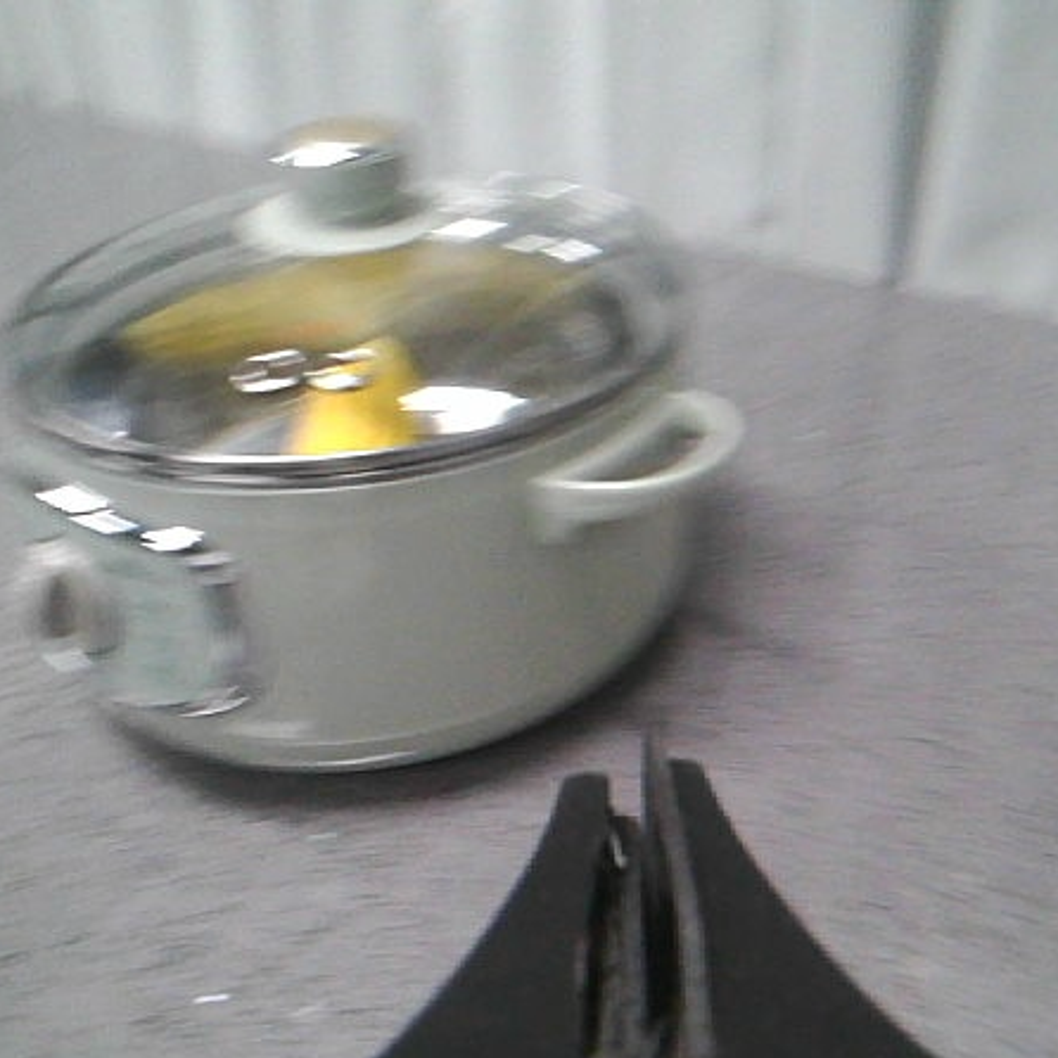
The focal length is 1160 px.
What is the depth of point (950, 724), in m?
0.439
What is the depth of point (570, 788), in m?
0.110
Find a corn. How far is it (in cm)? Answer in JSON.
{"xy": [352, 406], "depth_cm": 35.1}
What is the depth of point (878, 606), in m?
0.498
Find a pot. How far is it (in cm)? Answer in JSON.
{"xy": [361, 546], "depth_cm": 34.4}
